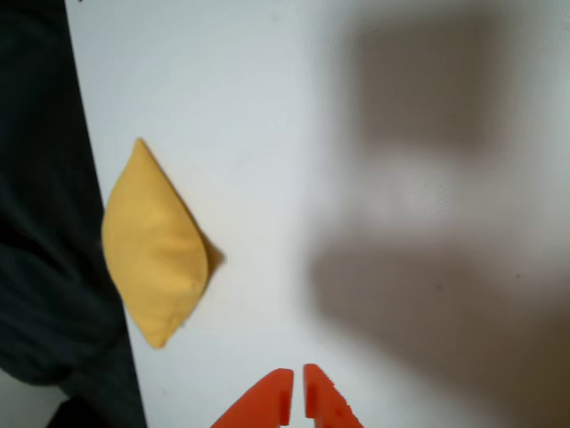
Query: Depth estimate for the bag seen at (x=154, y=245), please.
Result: 6.5 inches, roughly.
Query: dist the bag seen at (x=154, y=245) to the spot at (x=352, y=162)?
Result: Roughly 4.4 inches.
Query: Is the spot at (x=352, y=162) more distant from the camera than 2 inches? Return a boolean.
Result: true
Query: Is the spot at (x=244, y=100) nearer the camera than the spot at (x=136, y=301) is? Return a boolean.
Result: true
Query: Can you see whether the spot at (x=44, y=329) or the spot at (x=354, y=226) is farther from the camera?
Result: The spot at (x=44, y=329) is more distant.
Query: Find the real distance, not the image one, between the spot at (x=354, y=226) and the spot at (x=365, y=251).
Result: Best guess: 0.4 inches.
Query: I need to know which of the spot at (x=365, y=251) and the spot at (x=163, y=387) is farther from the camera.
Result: The spot at (x=163, y=387) is more distant.
